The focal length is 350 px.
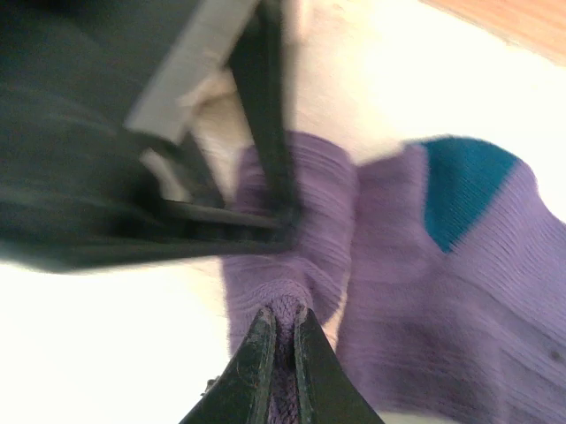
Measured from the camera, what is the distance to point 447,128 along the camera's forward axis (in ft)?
0.49

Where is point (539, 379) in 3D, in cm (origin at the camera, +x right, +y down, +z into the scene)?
(8.9, 5.9, 11.9)

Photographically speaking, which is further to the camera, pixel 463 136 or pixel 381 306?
pixel 463 136

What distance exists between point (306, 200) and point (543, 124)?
11.2cm

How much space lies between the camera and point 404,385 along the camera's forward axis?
0.12 m

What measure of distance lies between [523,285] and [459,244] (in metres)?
0.03

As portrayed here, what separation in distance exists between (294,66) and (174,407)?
15.1 cm

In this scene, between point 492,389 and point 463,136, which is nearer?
point 492,389

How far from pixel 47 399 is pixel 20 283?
0.149 ft

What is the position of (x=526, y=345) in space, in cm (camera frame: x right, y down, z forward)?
(8.7, 4.8, 12.3)

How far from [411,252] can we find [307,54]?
0.345 ft

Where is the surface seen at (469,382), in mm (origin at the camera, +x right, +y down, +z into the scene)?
(64, 58, 117)

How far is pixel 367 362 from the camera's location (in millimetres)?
122

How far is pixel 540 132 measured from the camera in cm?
14.8

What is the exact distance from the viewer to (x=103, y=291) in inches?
5.29

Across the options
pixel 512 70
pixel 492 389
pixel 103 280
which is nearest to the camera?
pixel 492 389

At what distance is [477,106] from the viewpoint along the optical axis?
0.505 feet

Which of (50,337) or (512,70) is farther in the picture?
(512,70)

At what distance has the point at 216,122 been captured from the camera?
0.516 feet

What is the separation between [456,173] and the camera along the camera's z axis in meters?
0.14

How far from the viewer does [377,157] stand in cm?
14.8

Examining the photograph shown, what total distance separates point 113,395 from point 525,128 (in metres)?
0.20

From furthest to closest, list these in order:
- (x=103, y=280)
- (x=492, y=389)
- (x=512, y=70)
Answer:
(x=512, y=70) → (x=103, y=280) → (x=492, y=389)
